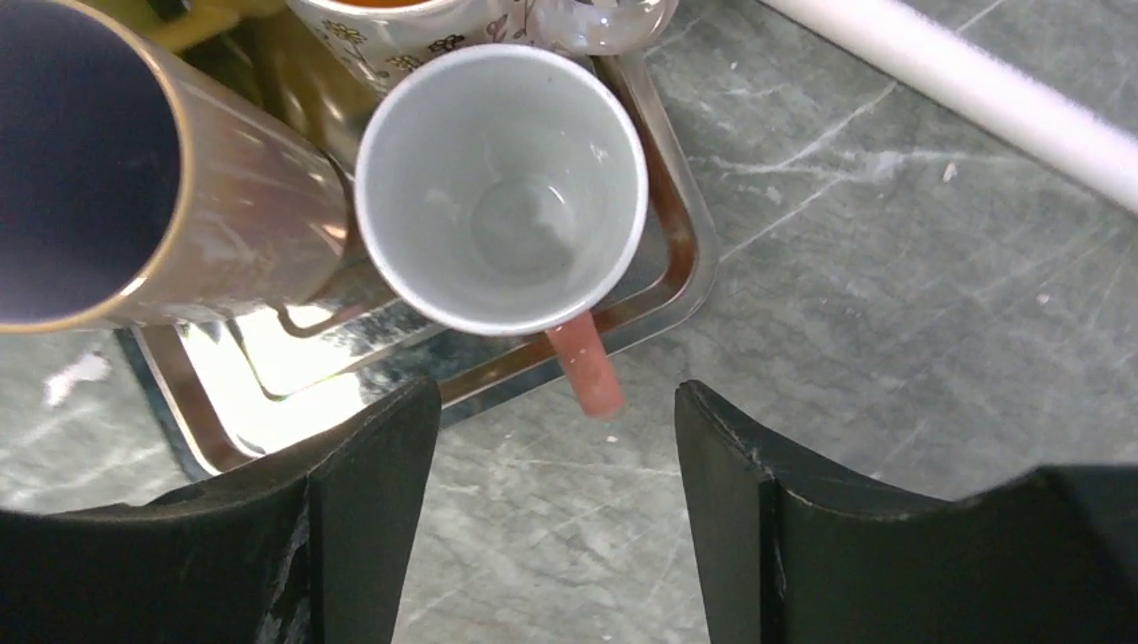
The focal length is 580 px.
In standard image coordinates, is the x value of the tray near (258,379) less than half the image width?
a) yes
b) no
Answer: a)
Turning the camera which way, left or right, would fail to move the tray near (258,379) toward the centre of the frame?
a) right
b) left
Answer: a)
